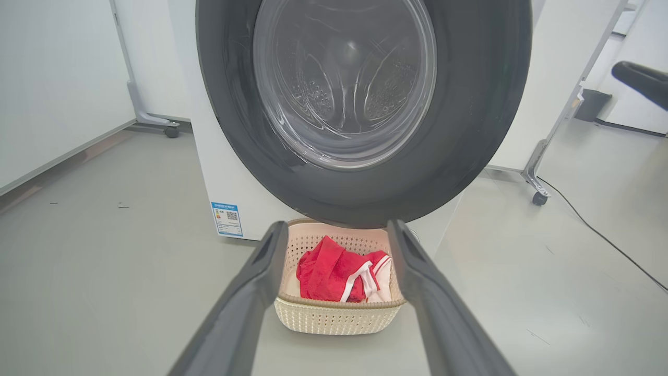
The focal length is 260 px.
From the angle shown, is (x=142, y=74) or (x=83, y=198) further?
(x=142, y=74)

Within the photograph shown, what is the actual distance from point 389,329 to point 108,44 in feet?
4.287

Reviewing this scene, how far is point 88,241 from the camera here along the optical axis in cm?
56.0

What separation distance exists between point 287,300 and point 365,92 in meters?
0.403

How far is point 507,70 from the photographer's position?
0.259 metres

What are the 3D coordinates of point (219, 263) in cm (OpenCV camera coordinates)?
(-27.6, 14.7, 60.6)

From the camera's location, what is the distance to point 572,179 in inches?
52.73

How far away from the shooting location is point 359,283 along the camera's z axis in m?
0.523

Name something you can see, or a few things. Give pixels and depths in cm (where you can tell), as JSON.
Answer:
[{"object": "clothes", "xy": [334, 271], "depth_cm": 51.9}, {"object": "cable", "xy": [600, 235]}, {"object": "basket", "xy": [334, 316], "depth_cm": 46.7}]

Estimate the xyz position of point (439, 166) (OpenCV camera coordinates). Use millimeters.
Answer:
(138, -47, 341)

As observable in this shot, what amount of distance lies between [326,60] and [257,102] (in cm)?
14.9

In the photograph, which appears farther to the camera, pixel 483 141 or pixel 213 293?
pixel 213 293

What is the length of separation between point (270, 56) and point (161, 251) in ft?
1.628

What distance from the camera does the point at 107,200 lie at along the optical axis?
666 millimetres

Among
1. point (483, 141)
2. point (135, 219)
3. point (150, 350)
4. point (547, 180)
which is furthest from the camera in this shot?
point (547, 180)

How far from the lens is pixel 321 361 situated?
1.612 feet

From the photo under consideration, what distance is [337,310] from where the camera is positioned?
1.478ft

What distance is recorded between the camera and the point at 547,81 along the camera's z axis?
948 millimetres
